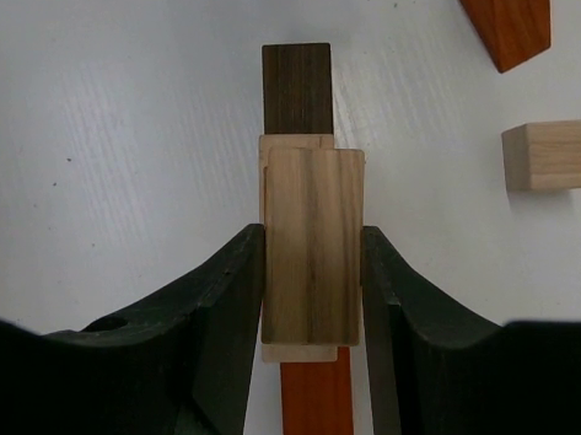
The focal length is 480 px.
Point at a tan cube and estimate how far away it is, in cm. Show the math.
Pixel: (548, 156)
Opposite edges: (546, 121), (551, 189)
Apparent span = sqrt((551 - 546)**2 + (189 - 121)**2) = 68 px
Physical span ~ 2.9 cm
Distance = focal length * physical span / apparent span = 480 * 2.9 / 68 = 20.5 cm
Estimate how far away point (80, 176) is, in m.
0.233
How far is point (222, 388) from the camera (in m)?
0.094
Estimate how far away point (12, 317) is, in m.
0.230
